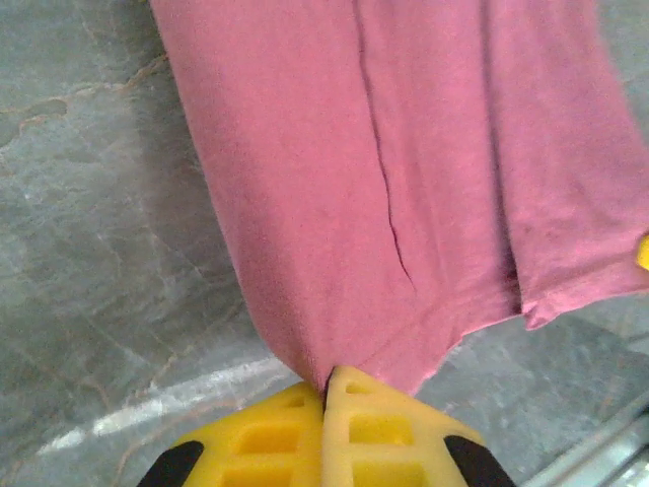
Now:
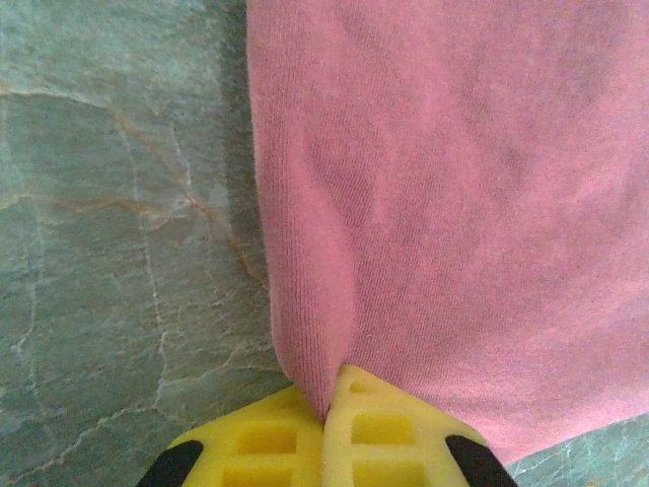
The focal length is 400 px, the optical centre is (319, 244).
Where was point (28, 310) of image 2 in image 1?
out of view
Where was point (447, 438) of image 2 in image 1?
on the gripper
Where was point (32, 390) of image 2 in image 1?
out of view
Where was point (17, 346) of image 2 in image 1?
out of view
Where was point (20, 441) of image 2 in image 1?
out of view
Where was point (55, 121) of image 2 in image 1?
out of view
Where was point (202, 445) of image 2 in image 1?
on the gripper
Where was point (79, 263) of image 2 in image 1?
out of view
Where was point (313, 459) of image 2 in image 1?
on the gripper
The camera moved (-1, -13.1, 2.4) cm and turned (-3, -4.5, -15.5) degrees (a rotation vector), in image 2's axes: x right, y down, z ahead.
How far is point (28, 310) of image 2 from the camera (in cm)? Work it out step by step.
Match in image 1: out of view, so can't triangulate
Depth ≈ 6.9 cm
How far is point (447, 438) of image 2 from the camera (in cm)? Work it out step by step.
Match in image 1: it moves with the camera, so can't triangulate
Depth ≈ 6.3 cm
